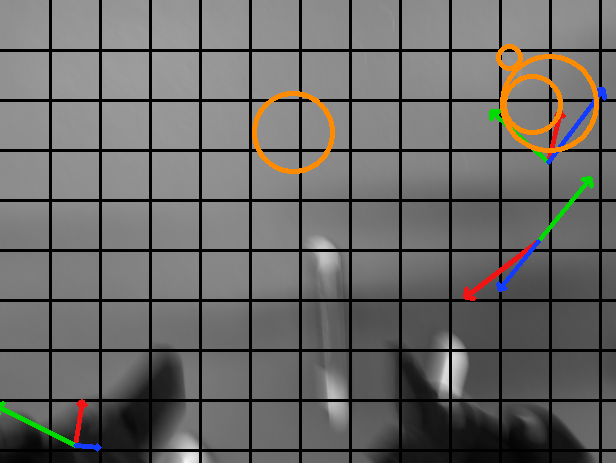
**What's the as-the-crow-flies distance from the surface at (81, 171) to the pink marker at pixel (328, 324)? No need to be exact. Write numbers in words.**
nineteen centimetres

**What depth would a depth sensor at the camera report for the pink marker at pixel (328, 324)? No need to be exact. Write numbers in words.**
twenty-five centimetres

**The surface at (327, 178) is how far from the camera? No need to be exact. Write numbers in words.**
twenty-four centimetres

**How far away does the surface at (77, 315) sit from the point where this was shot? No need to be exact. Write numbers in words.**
twenty-six centimetres

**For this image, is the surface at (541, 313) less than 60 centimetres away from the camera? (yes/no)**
yes

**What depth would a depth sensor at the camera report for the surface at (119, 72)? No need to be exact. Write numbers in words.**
twenty-two centimetres

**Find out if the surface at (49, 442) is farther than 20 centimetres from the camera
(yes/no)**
no

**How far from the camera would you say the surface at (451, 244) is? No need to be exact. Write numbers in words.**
twenty-five centimetres

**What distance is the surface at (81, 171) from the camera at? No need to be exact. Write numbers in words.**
twenty-three centimetres

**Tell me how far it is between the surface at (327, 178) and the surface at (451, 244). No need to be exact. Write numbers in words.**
nine centimetres

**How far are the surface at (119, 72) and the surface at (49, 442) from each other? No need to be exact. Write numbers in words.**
twenty centimetres

